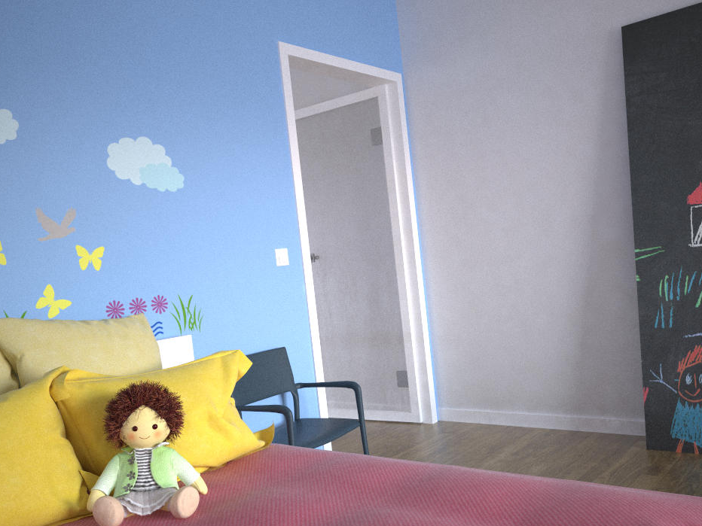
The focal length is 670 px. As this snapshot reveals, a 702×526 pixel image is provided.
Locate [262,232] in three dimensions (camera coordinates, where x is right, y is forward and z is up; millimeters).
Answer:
(-409, 3093, 142)

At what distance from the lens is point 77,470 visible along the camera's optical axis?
5.44 feet

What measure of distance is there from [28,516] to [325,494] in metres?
0.68

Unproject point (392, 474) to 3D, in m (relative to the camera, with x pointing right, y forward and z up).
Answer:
(0.11, 1.69, -0.54)

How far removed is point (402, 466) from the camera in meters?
1.75

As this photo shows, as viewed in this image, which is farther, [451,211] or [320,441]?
[451,211]

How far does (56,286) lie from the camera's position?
91.3 inches

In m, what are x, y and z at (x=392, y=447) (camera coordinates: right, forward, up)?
(0.23, 3.60, -1.01)

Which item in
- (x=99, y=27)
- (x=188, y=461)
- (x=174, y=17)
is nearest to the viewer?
(x=188, y=461)

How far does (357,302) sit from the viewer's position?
428cm

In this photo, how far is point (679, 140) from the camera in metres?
3.07

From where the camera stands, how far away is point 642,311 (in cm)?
314

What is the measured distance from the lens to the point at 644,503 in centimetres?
134

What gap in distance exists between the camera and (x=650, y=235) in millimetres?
3136

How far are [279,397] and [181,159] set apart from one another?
3.78ft

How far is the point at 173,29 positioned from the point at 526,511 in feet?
7.70

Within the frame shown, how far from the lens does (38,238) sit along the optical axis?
2.29 m

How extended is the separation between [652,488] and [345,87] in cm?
298

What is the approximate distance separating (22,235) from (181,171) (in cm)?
72

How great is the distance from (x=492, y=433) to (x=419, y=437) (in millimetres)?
411

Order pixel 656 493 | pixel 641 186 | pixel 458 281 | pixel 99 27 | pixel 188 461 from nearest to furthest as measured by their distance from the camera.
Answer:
pixel 656 493
pixel 188 461
pixel 99 27
pixel 641 186
pixel 458 281

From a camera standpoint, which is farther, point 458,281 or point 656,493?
point 458,281

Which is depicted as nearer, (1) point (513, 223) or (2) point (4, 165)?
(2) point (4, 165)
